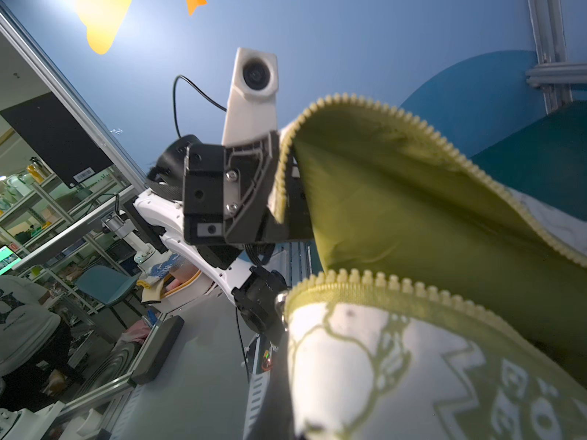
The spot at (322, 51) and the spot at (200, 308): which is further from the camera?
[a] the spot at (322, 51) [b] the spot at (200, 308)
b
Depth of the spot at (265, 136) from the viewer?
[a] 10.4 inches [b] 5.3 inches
b
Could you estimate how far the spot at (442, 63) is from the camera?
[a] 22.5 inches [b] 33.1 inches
a
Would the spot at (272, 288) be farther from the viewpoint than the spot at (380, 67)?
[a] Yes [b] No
b
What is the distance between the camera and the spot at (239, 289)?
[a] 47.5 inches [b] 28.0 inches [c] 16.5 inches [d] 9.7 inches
c
